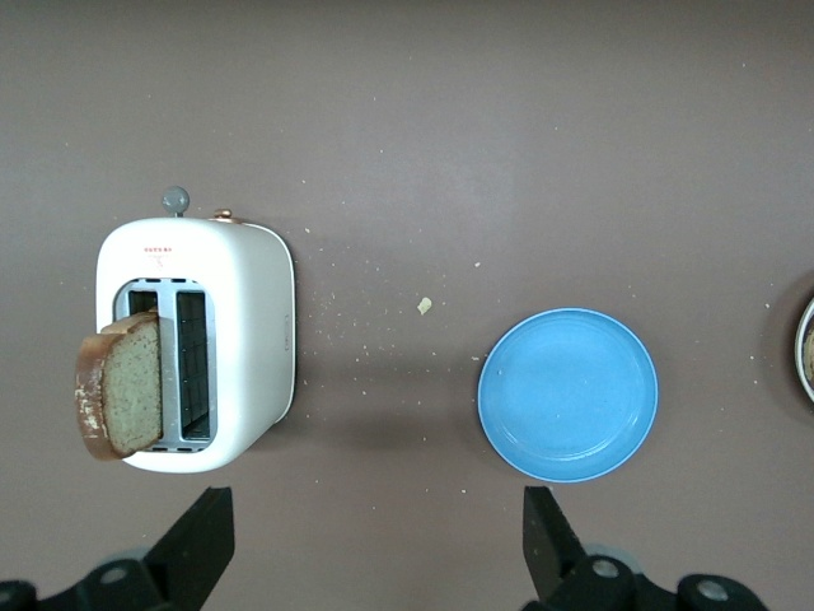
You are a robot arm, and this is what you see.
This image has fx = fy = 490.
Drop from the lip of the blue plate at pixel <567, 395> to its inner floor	1.6 centimetres
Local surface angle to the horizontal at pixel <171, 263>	3°
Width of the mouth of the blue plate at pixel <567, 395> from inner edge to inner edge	18.3 centimetres
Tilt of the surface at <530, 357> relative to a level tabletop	2°
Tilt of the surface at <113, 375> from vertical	0°
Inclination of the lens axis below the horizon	84°
